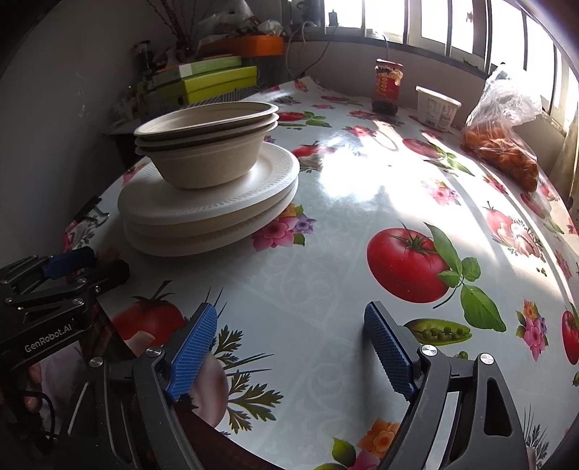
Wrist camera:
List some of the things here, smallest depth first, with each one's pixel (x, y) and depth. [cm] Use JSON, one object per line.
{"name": "white disposable plate", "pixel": [168, 144], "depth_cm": 12.2}
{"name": "white disposable plate", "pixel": [194, 228], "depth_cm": 13.4}
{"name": "white disposable plate", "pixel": [186, 246], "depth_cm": 13.8}
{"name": "beige paper bowl", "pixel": [208, 165], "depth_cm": 14.9}
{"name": "white disposable plate", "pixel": [147, 199], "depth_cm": 16.6}
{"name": "white disposable plate", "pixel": [189, 122], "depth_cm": 20.0}
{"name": "glass jar", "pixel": [389, 75], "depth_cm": 34.7}
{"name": "white plastic container", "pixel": [438, 111], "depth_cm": 34.8}
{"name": "green box", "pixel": [186, 86], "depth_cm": 38.8}
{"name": "green box", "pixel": [172, 103], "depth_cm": 43.8}

